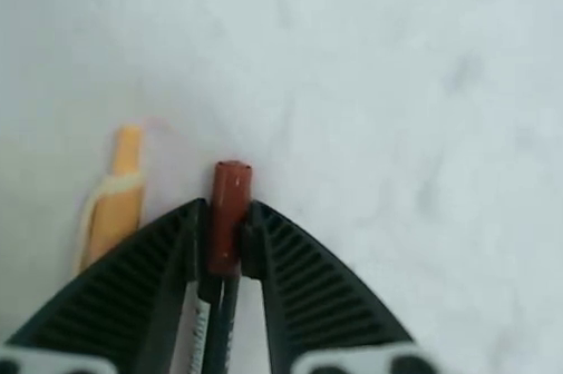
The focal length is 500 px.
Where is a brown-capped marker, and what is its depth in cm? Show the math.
Pixel: (231, 200)
Edges: (222, 276), (235, 160)
Size in pixels = √((235 − 222)² + (276 − 160)²) = 117 px
Actual size ≈ 3.1 cm
Distance = focal length × actual size / size in pixels = 500 × 3.1 / 117 = 13.2 cm
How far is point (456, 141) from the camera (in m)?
0.14
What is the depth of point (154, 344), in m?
0.09
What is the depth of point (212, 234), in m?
0.13
